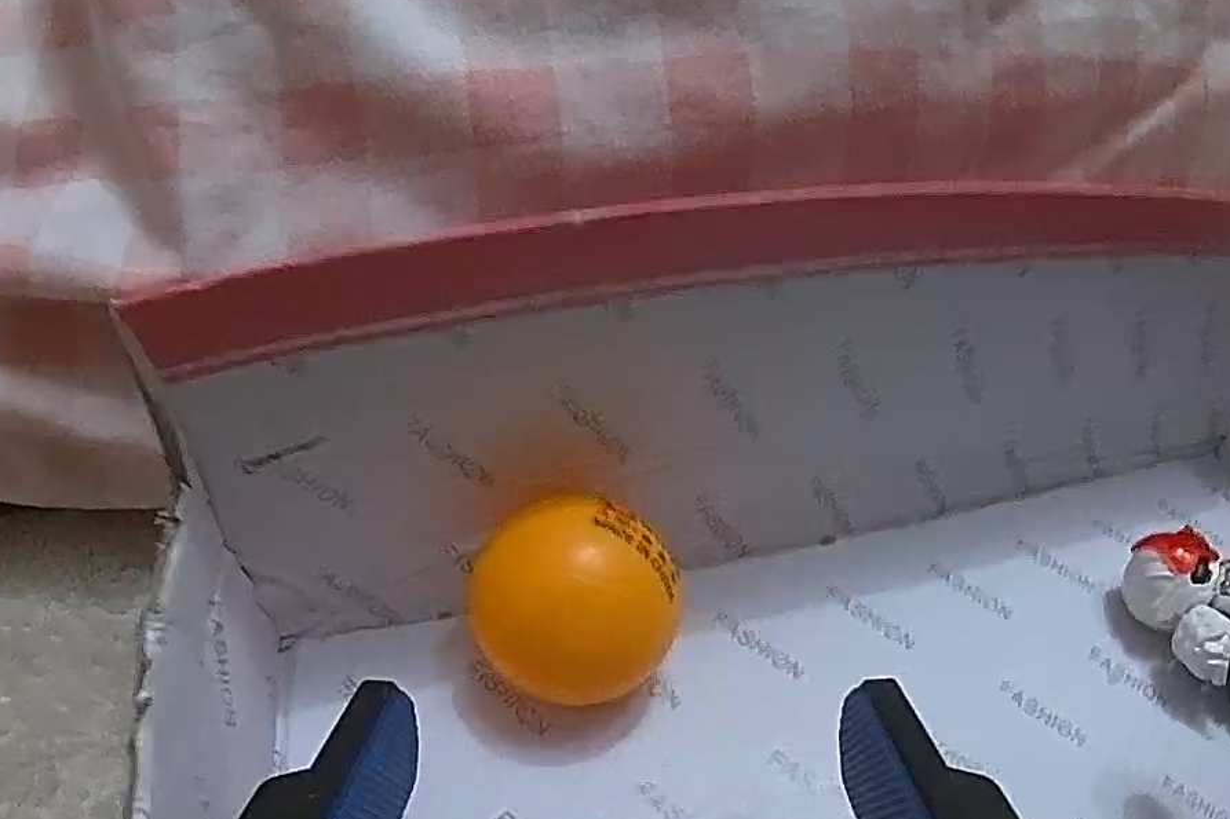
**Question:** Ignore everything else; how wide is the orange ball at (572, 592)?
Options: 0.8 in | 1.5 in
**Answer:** 1.5 in

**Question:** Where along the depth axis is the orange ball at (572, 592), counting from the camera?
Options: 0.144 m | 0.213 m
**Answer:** 0.144 m

